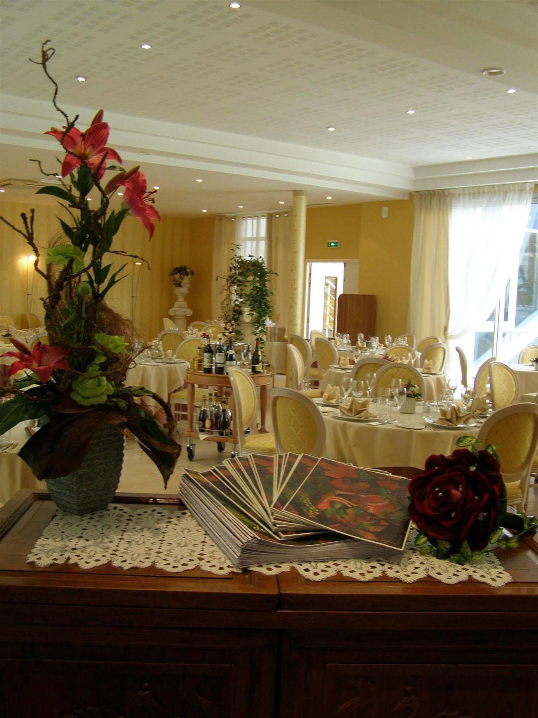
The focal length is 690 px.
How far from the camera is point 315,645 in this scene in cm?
104

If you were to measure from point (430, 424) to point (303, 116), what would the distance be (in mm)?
5316

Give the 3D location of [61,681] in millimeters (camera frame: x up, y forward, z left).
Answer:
(-481, 1032, 310)

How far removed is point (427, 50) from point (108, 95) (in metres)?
4.11

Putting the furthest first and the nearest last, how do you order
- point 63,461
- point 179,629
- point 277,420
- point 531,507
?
point 531,507
point 277,420
point 63,461
point 179,629

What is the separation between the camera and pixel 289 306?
1194cm

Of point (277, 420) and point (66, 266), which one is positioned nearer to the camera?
point (66, 266)

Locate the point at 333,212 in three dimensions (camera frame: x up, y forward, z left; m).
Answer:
(2.94, 13.84, -1.29)

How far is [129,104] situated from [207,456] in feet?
14.4

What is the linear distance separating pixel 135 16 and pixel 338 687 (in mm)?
5635

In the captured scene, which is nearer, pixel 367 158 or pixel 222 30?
pixel 222 30

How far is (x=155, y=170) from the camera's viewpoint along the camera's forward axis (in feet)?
34.4

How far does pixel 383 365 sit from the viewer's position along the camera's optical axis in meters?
6.60

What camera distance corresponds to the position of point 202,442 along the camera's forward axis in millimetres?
7496

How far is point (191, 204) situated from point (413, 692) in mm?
14439

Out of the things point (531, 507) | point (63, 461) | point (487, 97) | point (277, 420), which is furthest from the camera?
point (487, 97)

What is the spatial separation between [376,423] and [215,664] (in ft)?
11.4

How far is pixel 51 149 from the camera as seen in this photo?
901 centimetres

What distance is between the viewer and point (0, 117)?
26.9 ft

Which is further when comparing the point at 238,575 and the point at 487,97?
the point at 487,97

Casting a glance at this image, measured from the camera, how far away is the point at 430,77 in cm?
670

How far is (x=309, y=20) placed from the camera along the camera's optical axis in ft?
15.5

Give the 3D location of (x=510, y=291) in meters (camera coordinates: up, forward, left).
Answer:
(1.09, 11.21, -3.92)
